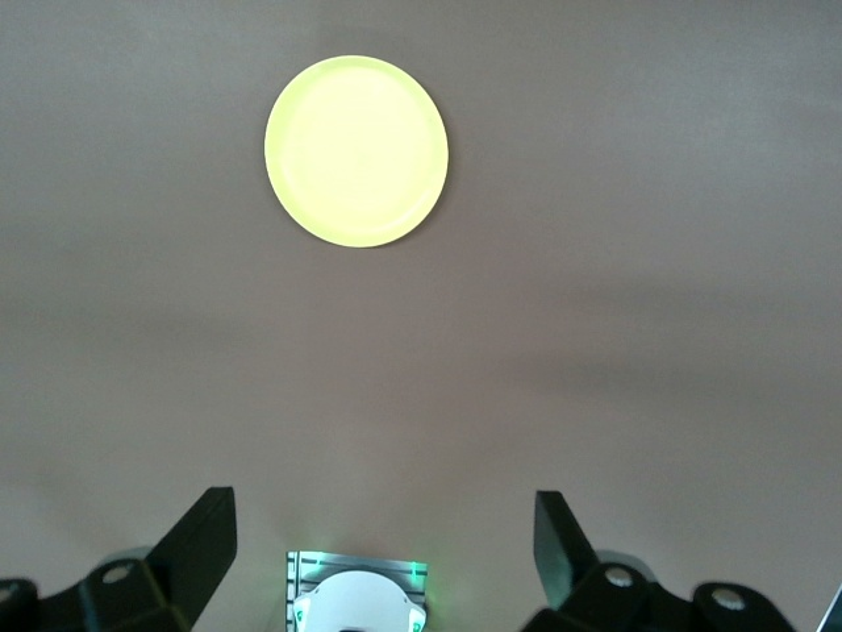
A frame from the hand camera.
Could you tell me the side and height adjustment to line the gripper up with the yellow plate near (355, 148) in cm? I'd say 5.6 cm to the left and 19.1 cm up.
From the camera, how far is the yellow plate in cm? The depth is 52.1 cm.
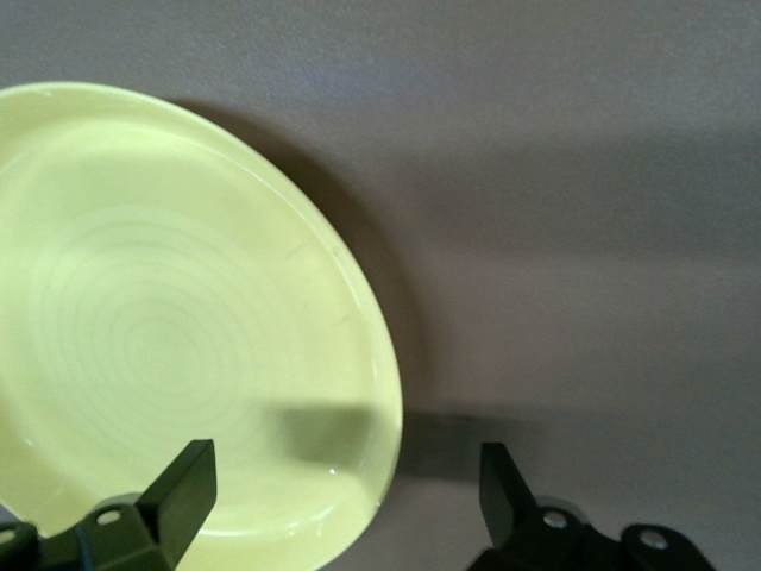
Could you tell me the side and height adjustment to line the gripper up with the yellow plate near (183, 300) in cm? I'd say 5.5 cm to the left and 5.7 cm up.
From the camera, how far is the yellow plate in cm? The depth is 15.1 cm.
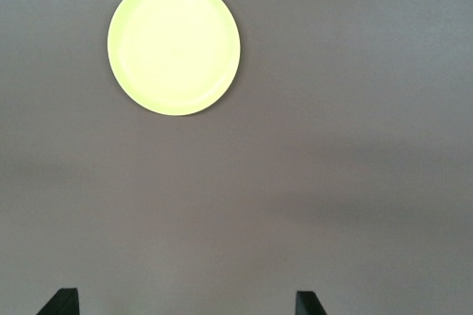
Could you tell me the side and height adjustment to line the gripper up with the yellow plate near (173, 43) in cm? I'd say 4.5 cm to the left and 19.1 cm up.
From the camera, how far is the yellow plate in cm? The depth is 52.1 cm.
